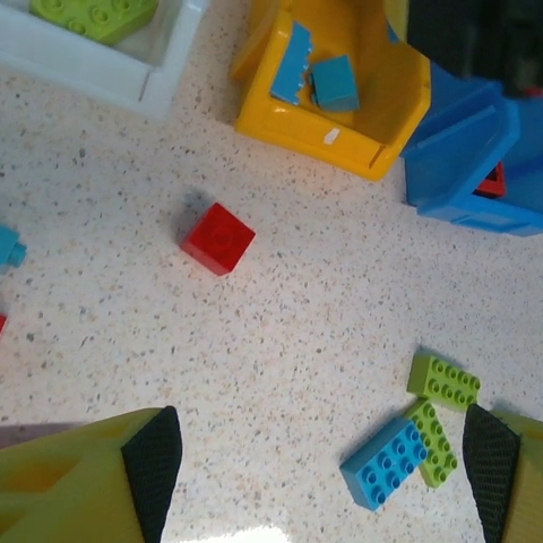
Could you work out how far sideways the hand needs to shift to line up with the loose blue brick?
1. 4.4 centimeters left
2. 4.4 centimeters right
2
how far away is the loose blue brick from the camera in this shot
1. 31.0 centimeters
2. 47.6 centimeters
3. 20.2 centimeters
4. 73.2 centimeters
1
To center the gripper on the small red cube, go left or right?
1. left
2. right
1
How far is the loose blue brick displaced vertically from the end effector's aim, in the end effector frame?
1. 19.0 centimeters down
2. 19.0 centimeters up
1
